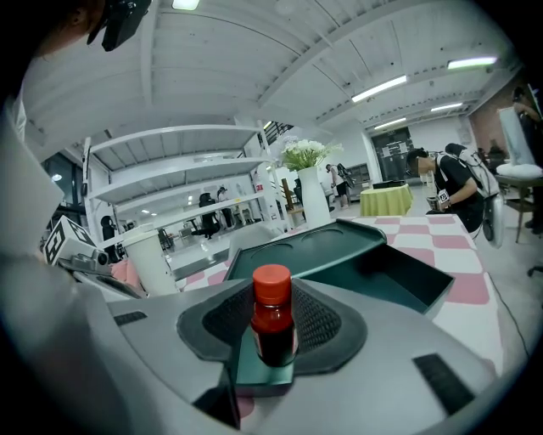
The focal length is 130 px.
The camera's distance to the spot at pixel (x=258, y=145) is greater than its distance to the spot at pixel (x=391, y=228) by 173 cm.
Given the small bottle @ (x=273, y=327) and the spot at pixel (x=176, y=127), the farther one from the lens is the spot at pixel (x=176, y=127).
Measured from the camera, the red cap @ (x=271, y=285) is 10 cm away.
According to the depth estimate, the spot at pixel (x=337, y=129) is 379 cm from the camera.
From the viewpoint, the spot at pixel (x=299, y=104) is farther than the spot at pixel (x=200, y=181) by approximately 85 cm.
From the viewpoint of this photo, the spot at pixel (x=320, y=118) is 319 cm away.
